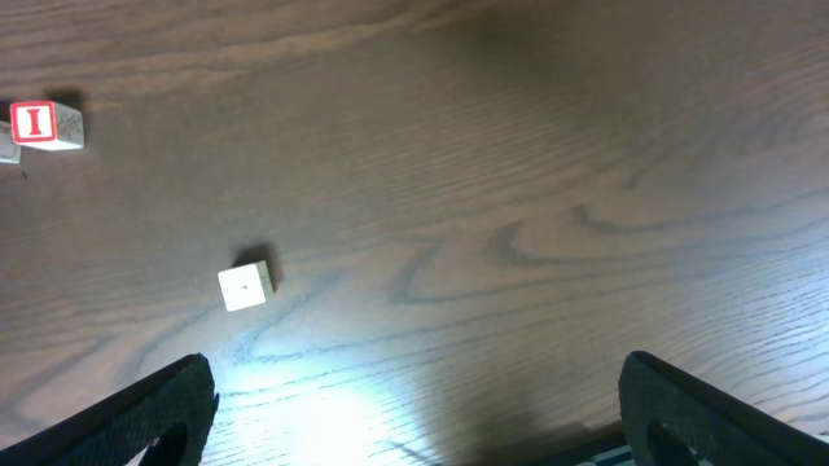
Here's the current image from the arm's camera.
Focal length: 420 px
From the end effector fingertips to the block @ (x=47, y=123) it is 35.9 centimeters.
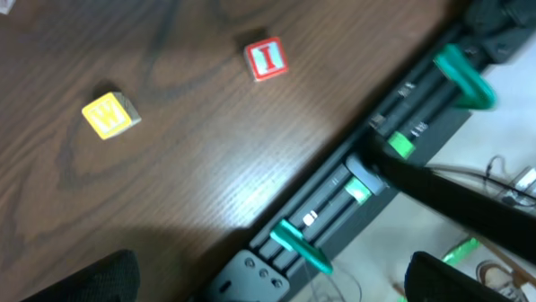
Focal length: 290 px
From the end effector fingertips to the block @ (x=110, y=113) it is 21.3 centimeters.
